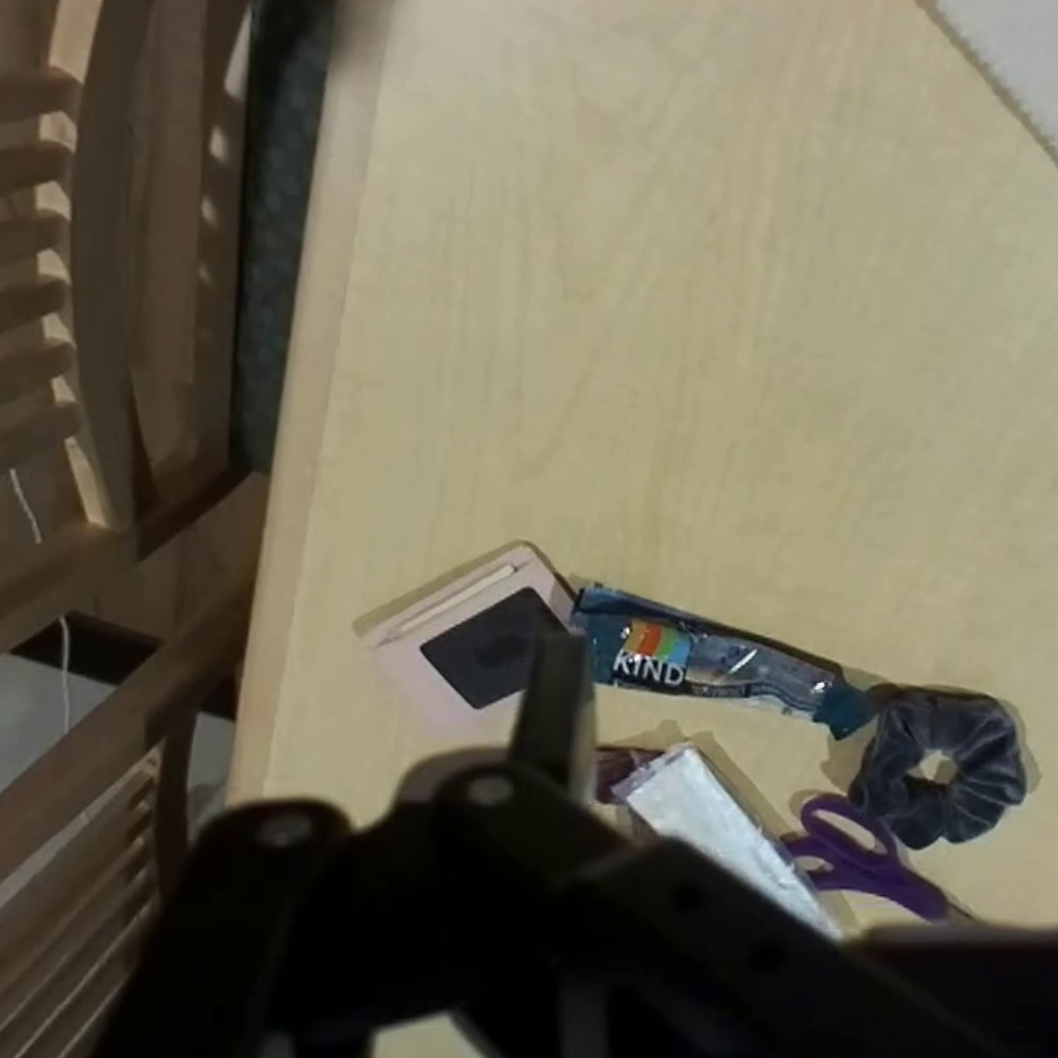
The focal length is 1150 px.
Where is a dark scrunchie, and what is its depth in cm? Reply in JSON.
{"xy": [930, 719], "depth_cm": 60.6}
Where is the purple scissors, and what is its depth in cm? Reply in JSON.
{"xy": [846, 865], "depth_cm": 67.3}
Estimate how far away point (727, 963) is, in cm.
8.4
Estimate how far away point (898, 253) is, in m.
0.492
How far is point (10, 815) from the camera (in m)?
0.774
